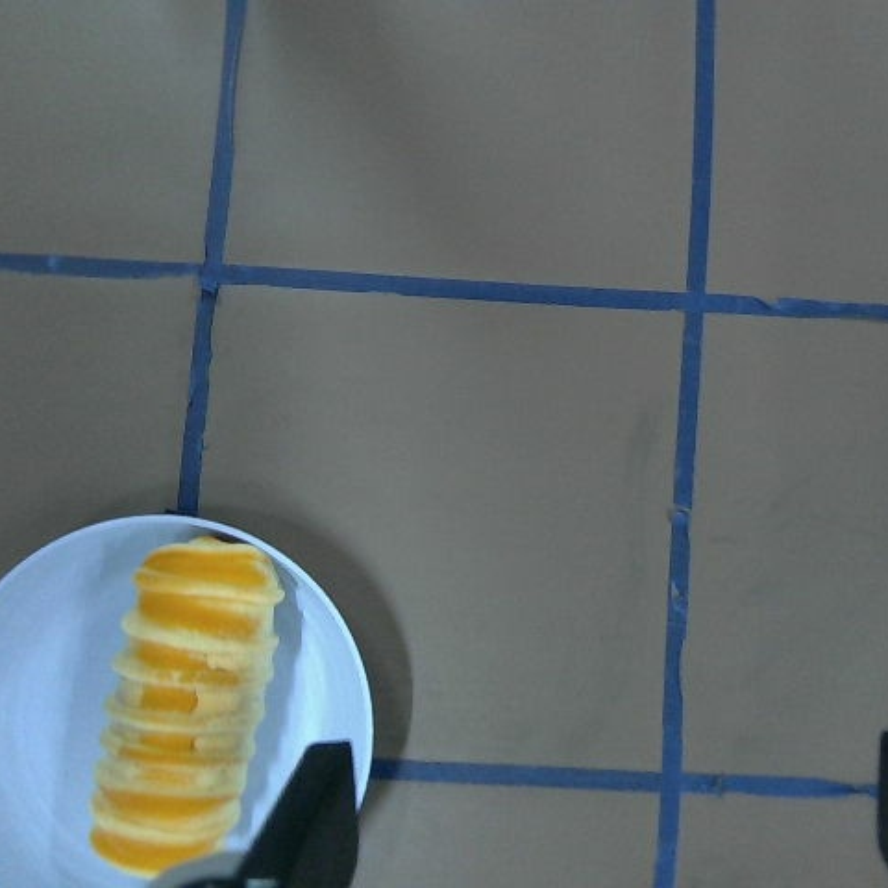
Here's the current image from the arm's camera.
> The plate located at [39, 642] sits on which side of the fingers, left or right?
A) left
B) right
A
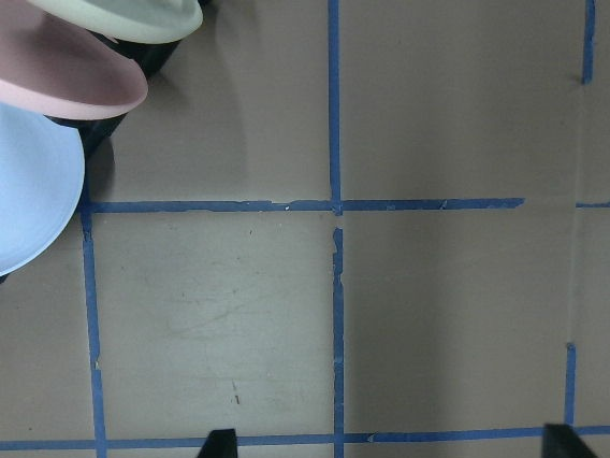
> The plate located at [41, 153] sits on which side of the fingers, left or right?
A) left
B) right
A
